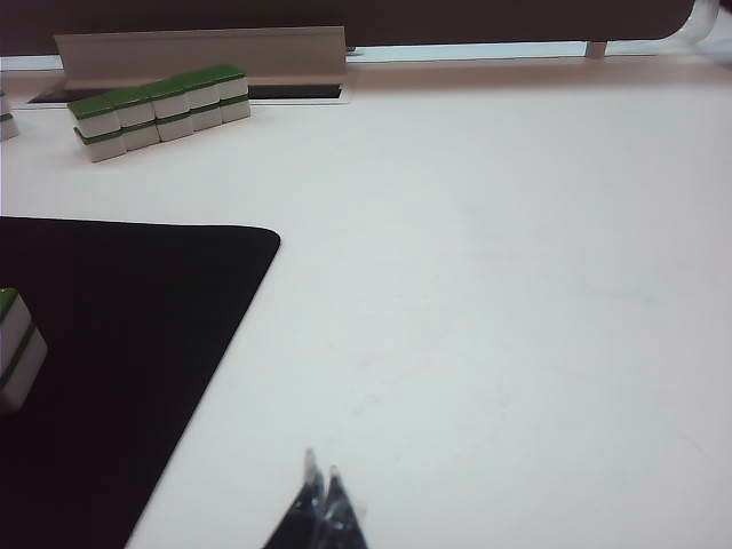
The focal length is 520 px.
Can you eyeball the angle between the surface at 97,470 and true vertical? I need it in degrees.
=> 88 deg.
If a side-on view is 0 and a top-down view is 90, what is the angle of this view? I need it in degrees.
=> 38 deg.
